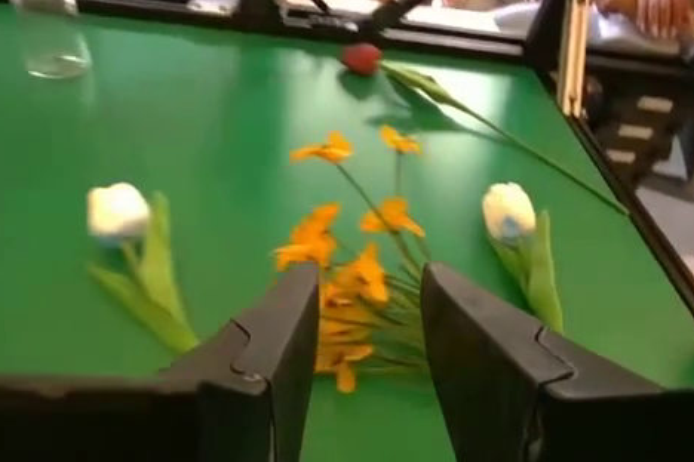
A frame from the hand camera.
<question>How far are the gripper fingertips from the white bud at pixel x=506, y=203? Answer in cm. Roughly is fine.</question>
<answer>28 cm.</answer>
